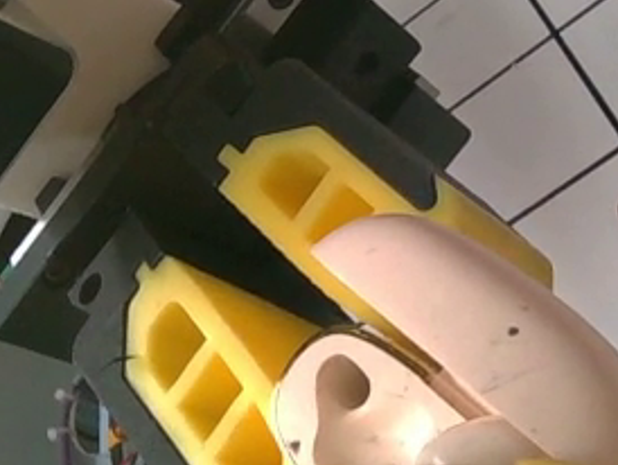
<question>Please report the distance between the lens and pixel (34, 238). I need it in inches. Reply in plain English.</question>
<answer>The distance from the camera to pixel (34, 238) is 7.0 in.</answer>
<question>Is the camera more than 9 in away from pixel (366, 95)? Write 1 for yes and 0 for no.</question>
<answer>0</answer>
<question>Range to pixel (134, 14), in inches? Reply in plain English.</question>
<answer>The depth of pixel (134, 14) is 6.8 in.</answer>
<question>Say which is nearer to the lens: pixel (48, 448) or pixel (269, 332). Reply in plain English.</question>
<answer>For pixel (48, 448) versus pixel (269, 332), closer to the camera is pixel (269, 332).</answer>
